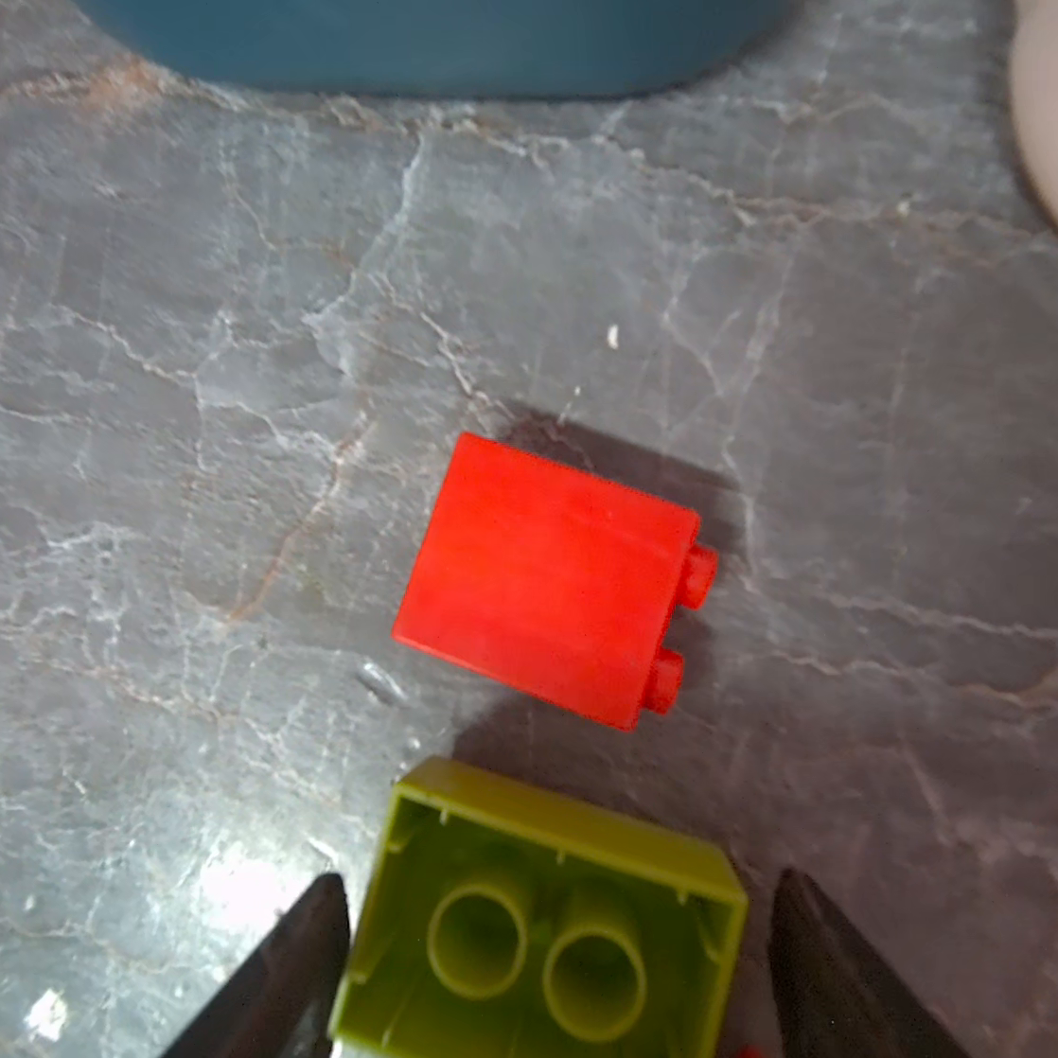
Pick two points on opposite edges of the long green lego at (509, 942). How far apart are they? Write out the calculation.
Real size ≈ 4.8 cm
Edge pixels: (366, 896), (723, 1012)
Apparent size = √((723 - 366)² + (1012 - 896)²) = 375 px
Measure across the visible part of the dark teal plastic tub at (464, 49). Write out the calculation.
Real size ≈ 10.3 cm
Edge pixels: (133, 48), (741, 48)
Apparent size = 741 - 133 = 608 px
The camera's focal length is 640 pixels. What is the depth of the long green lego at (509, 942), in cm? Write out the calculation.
Depth = focal length × real size / apparent size = 640 × 4.8 / 375 = 8.2 cm
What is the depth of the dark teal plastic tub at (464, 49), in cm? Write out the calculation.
Depth = focal length × real size / apparent size = 640 × 10.3 / 608 = 10.8 cm
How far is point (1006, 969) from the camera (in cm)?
9.8
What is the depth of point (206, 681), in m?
0.113
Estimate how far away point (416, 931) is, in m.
0.090
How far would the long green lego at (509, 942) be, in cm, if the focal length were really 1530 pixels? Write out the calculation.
Depth = focal length × real size / apparent size = 1530 × 4.8 / 375 = 19.6 cm
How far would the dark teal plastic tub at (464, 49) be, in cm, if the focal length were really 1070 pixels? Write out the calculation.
Depth = focal length × real size / apparent size = 1070 × 10.3 / 608 = 18.1 cm
